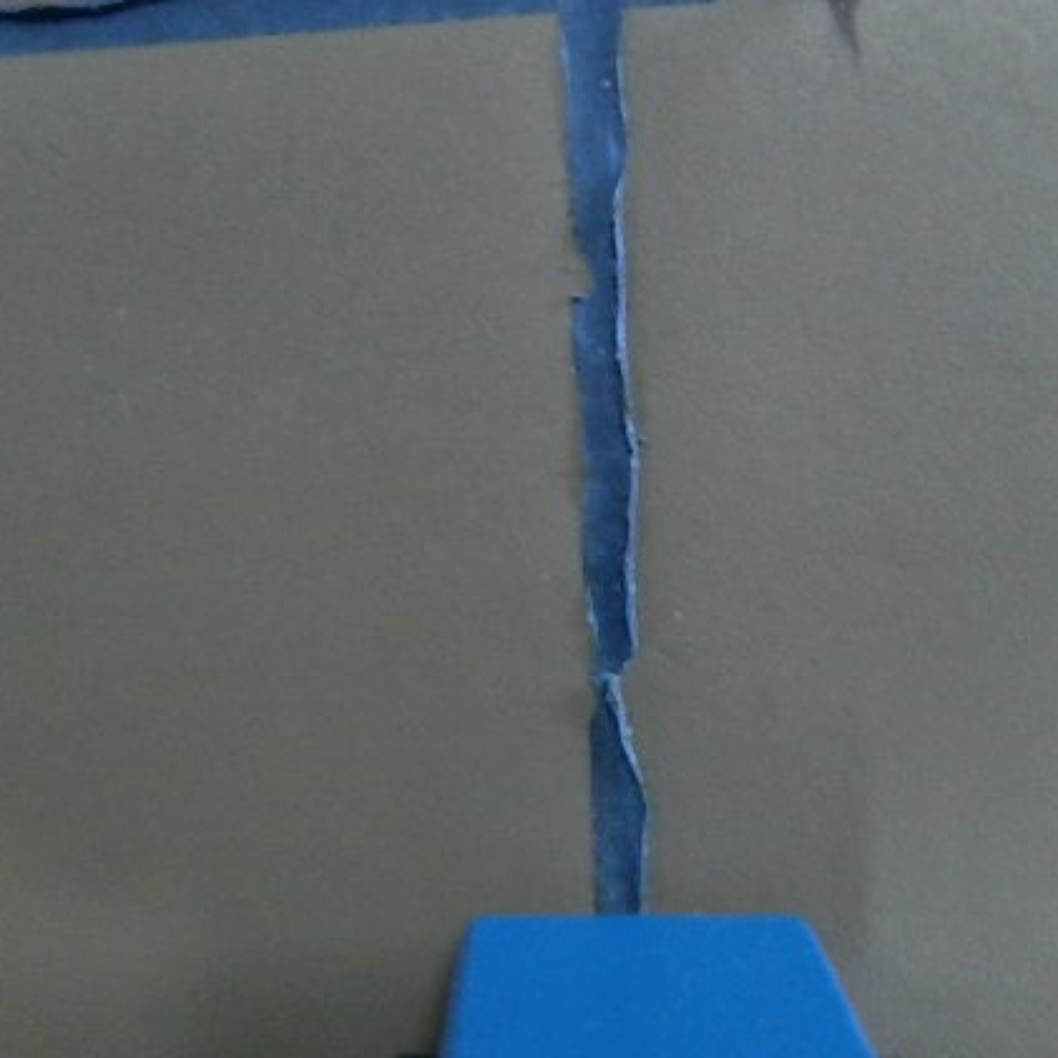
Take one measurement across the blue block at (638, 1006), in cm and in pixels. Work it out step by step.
Physical size ≈ 4.6 cm
Edge pixels: (453, 1006), (848, 1006)
Size in the image = 848 - 453 = 395 px
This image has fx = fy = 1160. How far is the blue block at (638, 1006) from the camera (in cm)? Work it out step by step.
Depth = focal length * physical size / size in the image = 1160 * 4.6 / 395 = 13.5 cm
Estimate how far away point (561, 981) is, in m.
0.144
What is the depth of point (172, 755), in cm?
18.1
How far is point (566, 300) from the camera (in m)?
0.174
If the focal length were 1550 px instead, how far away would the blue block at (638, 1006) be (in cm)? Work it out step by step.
Depth = focal length * physical size / size in the image = 1550 * 4.6 / 395 = 18.1 cm
